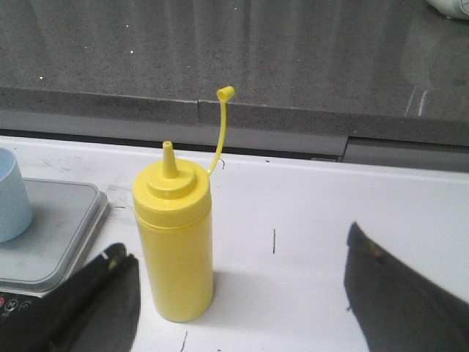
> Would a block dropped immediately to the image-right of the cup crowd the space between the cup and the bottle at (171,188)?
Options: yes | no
yes
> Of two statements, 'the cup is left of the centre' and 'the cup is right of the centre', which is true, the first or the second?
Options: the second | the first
the first
